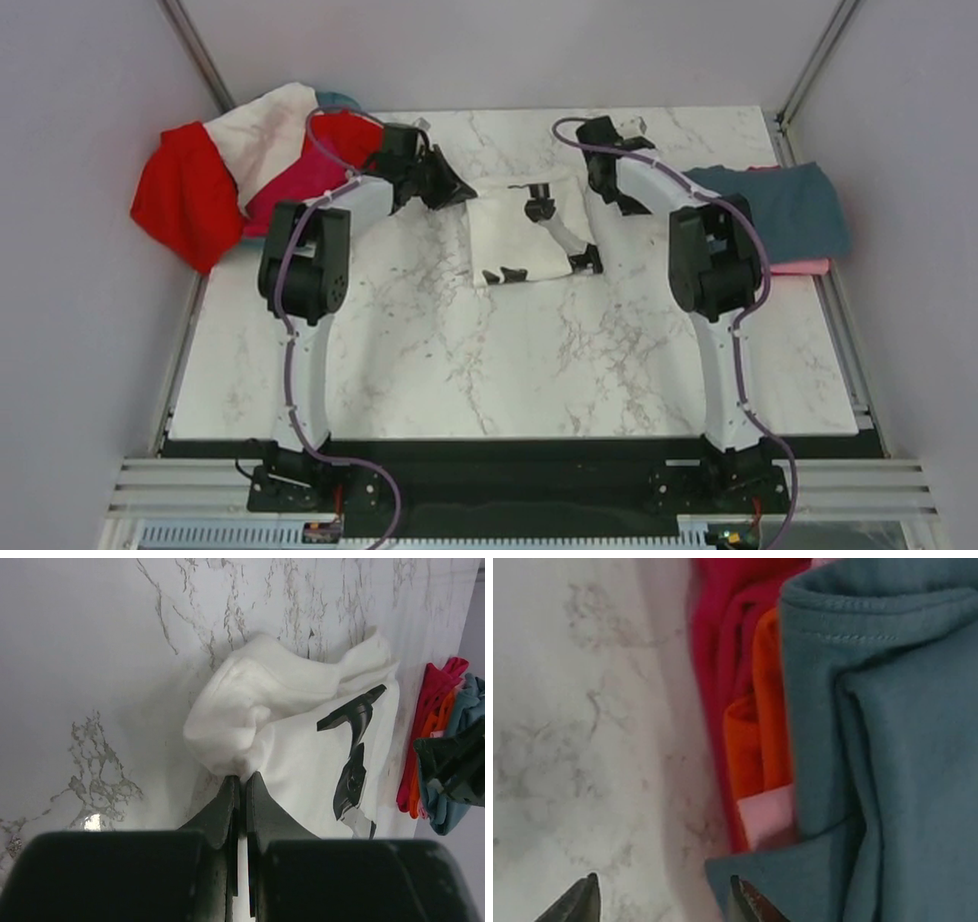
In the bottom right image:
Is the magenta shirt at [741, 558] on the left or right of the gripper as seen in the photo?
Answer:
Relative to the end effector, the magenta shirt at [741, 558] falls on the right.
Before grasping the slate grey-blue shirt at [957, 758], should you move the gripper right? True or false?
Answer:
True.
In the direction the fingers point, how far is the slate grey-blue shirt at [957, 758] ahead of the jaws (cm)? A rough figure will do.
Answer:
Ignoring sideways offset, the slate grey-blue shirt at [957, 758] is ahead of the fingertips along the gripper's pointing direction by 3 cm.
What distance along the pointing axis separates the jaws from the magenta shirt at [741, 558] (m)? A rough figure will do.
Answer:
Projected onto the approach axis, the distance from the fingertips to the magenta shirt at [741, 558] comes to 0.08 m.
